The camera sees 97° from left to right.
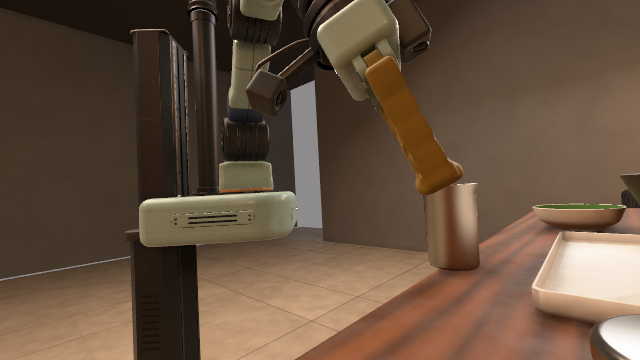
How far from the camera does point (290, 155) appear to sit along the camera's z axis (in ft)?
24.116

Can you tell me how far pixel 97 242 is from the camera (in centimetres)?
438.6

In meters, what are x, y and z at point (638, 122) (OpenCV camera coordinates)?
(2.806, -0.507, 2.529)

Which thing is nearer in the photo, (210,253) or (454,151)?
(454,151)

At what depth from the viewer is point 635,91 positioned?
2.539m

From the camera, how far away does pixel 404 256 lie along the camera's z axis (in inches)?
145.49

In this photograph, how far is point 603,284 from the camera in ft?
1.104

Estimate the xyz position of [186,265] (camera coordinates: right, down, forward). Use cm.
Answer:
(-25.3, 16.2, 54.3)

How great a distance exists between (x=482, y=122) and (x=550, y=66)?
792 millimetres

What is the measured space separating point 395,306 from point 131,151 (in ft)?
18.207

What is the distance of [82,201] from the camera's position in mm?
4287

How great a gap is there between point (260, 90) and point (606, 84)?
3739mm

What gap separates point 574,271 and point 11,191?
5543 millimetres

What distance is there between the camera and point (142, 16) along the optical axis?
414.3 centimetres

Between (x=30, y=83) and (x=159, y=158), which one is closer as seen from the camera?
(x=159, y=158)

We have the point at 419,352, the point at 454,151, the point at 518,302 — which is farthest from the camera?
the point at 454,151

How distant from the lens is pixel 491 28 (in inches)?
129.68

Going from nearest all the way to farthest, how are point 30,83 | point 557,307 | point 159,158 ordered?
1. point 557,307
2. point 159,158
3. point 30,83

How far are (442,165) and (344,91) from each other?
15.790 feet

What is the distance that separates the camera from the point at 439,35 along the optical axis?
3695mm

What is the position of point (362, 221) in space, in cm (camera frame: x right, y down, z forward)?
(67.3, 65.7, 454.5)

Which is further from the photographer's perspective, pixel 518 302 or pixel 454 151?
pixel 454 151

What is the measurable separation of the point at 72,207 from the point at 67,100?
5.181 feet
